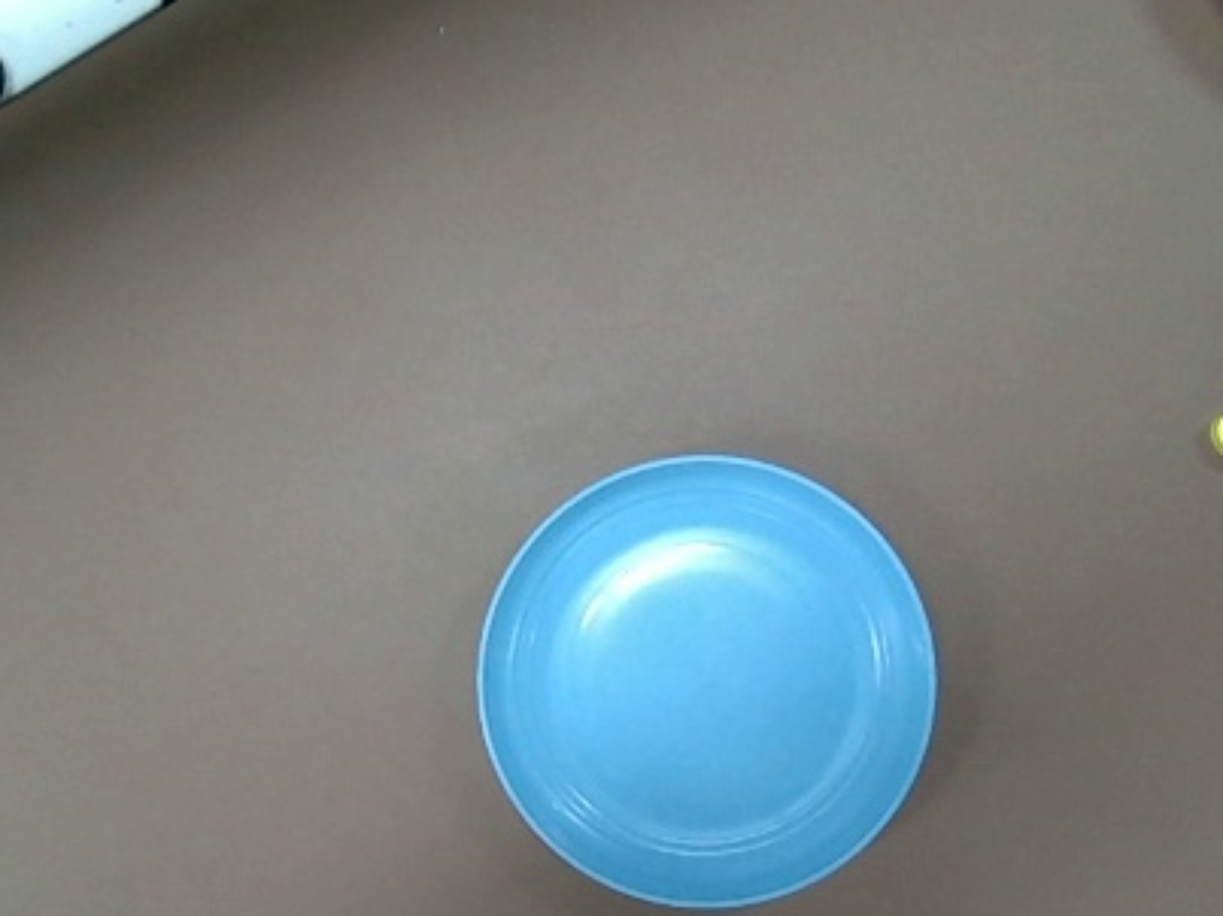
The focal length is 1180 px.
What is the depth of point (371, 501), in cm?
54.8
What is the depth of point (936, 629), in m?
0.527
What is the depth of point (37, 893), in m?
0.568
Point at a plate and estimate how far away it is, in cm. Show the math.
Pixel: (708, 647)
Edge pixels: (477, 680), (936, 680)
Size in the image = 936 - 477 = 459 px
Actual size ≈ 19.9 cm
Depth = focal length · actual size / size in the image = 1180 · 19.9 / 459 = 51.2 cm
